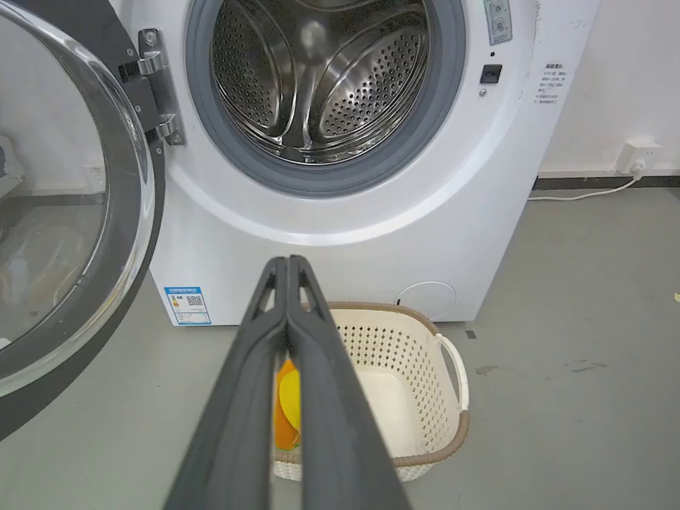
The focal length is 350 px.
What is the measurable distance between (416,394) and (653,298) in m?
0.63

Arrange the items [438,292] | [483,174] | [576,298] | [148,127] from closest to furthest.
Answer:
[148,127]
[483,174]
[438,292]
[576,298]

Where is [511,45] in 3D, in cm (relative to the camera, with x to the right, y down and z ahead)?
(20.0, -24.5, 41.6)

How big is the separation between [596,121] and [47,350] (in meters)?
1.33

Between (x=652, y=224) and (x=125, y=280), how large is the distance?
1306 mm

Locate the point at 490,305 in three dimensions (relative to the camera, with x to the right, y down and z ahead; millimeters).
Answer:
(319, 110, 790)

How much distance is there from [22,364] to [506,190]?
1.938 ft

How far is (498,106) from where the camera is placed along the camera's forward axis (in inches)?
18.19

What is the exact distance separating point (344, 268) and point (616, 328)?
1.946ft

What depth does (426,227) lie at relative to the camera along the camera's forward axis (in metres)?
0.55

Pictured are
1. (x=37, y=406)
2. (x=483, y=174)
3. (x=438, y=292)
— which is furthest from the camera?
(x=438, y=292)

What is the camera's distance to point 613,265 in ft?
2.98

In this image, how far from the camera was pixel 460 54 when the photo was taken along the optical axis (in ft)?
1.37

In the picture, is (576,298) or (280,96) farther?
(576,298)

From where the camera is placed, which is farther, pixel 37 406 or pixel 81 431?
pixel 81 431

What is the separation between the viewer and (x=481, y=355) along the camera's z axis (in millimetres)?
696

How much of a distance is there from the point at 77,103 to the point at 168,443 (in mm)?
514

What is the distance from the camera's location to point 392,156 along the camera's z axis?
49.4 centimetres

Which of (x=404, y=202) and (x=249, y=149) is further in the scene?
(x=404, y=202)

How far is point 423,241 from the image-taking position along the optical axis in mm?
572

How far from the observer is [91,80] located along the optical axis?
0.23m

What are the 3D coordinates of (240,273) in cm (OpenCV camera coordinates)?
(-17.6, 3.2, 58.3)

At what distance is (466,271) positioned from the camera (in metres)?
0.62
